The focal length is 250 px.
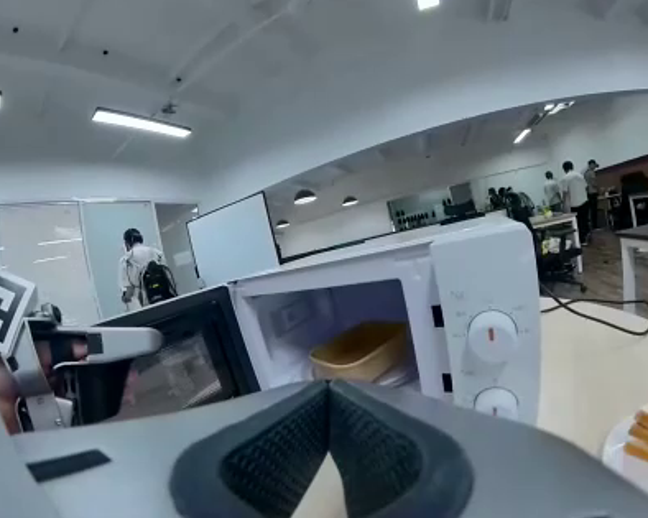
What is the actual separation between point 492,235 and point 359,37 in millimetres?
3396

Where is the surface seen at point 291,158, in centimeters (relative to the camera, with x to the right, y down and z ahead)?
(-44.5, -136.7, 323.0)

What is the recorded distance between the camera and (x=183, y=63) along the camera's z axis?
2.12 metres

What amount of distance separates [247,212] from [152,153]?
257.3cm

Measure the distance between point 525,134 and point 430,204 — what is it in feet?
6.75

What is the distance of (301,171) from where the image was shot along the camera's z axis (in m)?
3.22

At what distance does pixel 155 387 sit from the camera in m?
0.31

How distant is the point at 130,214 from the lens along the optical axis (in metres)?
3.13

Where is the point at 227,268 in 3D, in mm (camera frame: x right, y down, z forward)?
(-1032, 109, 2581)

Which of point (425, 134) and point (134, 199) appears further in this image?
point (134, 199)

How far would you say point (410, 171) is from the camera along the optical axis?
387.6 cm

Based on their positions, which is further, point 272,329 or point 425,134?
point 425,134

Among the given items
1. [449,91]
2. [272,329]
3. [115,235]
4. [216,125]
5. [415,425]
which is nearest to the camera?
[415,425]

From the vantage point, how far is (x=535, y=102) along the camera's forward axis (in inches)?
78.34

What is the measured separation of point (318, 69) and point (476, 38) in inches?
78.98

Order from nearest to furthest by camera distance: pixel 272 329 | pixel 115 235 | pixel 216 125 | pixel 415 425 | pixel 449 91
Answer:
pixel 415 425 → pixel 272 329 → pixel 449 91 → pixel 115 235 → pixel 216 125

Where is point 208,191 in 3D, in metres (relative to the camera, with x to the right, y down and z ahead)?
(-1.961, -1.125, 3.908)

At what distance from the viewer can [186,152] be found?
3.78 metres

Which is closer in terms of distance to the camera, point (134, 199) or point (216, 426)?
point (216, 426)

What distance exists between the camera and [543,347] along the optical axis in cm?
34.9

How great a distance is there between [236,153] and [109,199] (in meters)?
1.99

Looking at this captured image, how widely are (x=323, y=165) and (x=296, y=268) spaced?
3.04 metres

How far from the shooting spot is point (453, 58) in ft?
7.20
